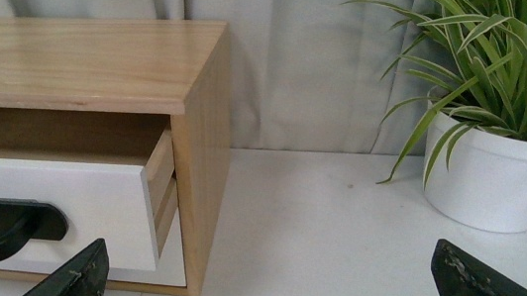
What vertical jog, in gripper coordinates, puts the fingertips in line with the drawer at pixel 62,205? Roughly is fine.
0.07 m down

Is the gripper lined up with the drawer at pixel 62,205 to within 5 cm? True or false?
false

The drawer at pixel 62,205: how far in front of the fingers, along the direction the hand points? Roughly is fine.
0.12 m

